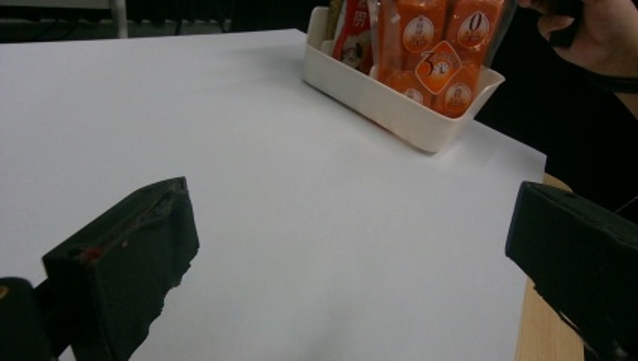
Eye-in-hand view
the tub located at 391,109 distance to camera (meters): 0.377
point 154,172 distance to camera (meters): 0.239
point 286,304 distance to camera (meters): 0.187
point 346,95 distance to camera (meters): 0.409
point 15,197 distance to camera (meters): 0.191
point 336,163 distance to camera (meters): 0.317
